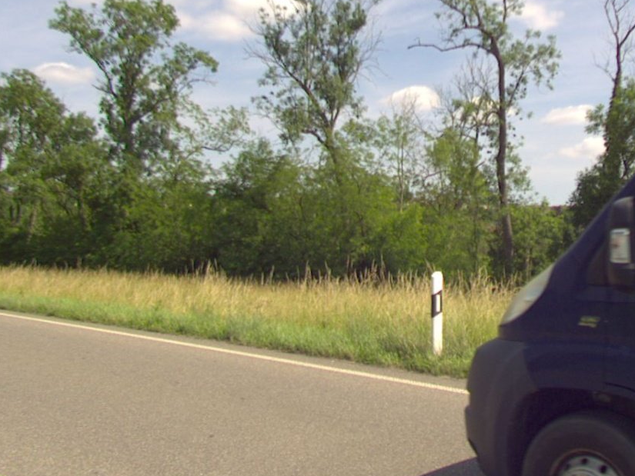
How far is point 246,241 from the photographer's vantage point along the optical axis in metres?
49.5

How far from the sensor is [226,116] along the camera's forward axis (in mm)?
59545

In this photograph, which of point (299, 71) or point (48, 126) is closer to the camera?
point (299, 71)

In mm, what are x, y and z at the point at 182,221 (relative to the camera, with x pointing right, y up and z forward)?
(-7842, 969, 46485)

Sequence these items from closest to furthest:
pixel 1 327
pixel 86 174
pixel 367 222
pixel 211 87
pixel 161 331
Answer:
pixel 161 331
pixel 1 327
pixel 367 222
pixel 86 174
pixel 211 87

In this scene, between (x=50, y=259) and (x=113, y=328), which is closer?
(x=113, y=328)

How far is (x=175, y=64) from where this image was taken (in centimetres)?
5651

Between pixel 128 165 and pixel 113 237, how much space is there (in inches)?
202

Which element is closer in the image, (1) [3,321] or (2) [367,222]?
(1) [3,321]

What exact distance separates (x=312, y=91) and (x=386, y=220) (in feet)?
42.6

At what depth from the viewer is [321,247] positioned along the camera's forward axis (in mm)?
48576

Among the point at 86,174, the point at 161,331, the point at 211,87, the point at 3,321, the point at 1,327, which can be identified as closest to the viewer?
the point at 161,331

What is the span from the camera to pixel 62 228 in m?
63.6

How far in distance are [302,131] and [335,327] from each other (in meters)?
31.4

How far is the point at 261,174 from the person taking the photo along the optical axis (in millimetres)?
50087

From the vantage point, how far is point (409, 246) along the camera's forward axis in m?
41.4

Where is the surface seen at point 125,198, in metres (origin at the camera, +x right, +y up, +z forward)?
(-13.98, 2.93, 58.97)

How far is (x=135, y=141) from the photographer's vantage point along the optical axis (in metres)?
58.9

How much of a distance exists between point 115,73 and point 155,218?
34.2ft

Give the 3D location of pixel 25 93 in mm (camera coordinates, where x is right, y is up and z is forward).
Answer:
(-19461, 9565, 54579)

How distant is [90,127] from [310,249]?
2975 centimetres

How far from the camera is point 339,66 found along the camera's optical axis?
161 ft

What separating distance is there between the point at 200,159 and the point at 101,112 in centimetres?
1265
